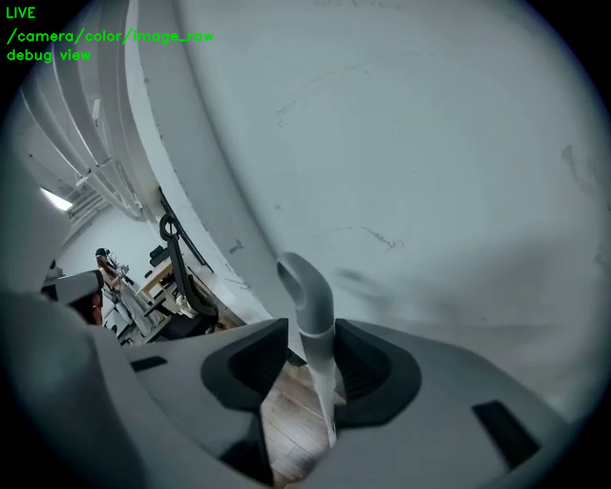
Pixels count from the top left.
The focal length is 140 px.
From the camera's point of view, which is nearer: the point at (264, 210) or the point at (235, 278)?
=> The point at (264, 210).
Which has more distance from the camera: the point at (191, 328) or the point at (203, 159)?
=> The point at (191, 328).
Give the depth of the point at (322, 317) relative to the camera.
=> 9 cm.
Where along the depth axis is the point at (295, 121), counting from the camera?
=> 6 cm.
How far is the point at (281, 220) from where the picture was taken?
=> 11 cm.
